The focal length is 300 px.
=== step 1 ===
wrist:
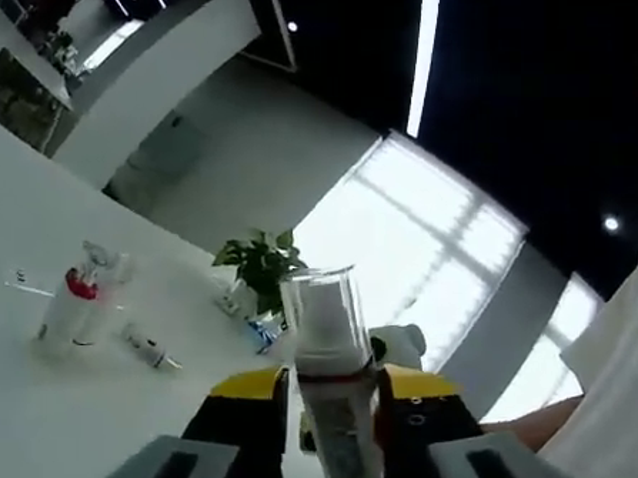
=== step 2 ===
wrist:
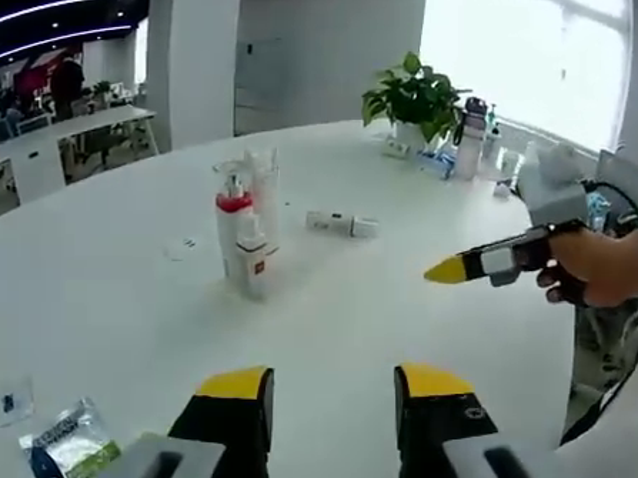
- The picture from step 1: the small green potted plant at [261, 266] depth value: 41.8 inches
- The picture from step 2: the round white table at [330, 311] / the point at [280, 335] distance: 2.9 inches
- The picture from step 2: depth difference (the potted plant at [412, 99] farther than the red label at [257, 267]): 20.7 inches
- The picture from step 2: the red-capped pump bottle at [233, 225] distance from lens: 13.2 inches
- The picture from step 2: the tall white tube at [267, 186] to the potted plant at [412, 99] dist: 29.4 inches
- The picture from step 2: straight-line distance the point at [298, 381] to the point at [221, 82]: 111.6 inches
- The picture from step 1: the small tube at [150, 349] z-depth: 17.1 inches
